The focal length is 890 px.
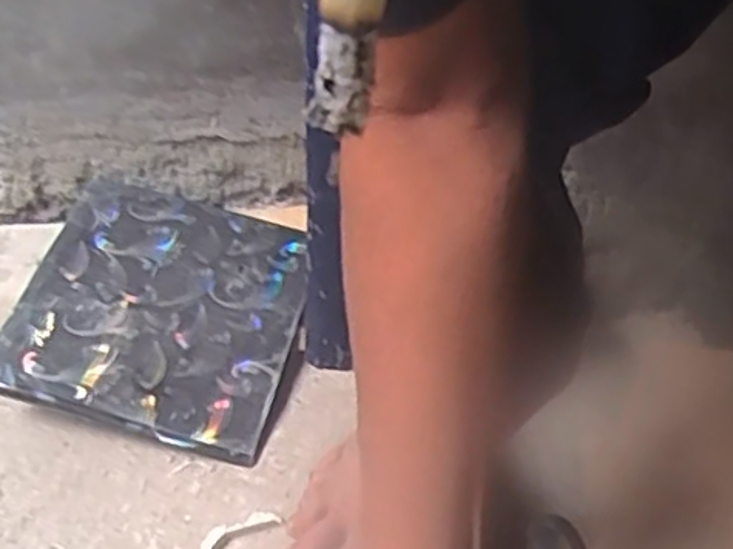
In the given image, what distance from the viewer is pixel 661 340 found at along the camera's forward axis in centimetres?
96.0

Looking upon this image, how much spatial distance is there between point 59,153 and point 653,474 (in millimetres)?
606

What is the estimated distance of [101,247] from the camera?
2.300 ft

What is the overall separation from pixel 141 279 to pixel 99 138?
15.9cm

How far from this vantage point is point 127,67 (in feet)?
2.400

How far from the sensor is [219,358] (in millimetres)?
649

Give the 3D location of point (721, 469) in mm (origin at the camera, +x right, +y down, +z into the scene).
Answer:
(323, 178, 803)

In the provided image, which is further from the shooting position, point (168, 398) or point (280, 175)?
point (280, 175)

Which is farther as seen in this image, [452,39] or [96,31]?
[96,31]

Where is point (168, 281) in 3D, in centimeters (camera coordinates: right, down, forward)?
(-15.3, 0.5, 68.8)

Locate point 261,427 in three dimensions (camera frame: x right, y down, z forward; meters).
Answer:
(-0.074, 0.108, 0.626)

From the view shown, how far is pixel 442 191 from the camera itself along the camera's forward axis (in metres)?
0.356

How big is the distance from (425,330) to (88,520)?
351mm

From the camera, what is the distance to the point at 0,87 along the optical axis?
0.742 metres

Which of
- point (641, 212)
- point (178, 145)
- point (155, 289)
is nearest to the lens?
point (155, 289)

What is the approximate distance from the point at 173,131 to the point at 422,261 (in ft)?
1.557

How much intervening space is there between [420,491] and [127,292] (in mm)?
408

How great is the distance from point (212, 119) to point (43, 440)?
298 millimetres

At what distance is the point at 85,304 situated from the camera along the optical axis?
66.4cm

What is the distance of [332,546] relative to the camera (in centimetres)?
53.1

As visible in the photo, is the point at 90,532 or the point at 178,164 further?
the point at 178,164

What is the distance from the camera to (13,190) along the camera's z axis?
31.45 inches

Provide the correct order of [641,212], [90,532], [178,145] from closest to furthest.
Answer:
[90,532]
[178,145]
[641,212]
